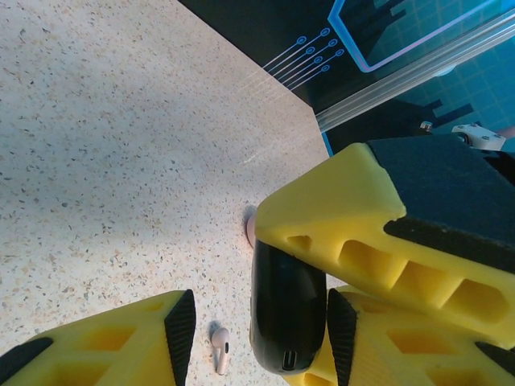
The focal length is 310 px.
Question: how far r the fingers from the black charging case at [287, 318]
Answer: 13 mm

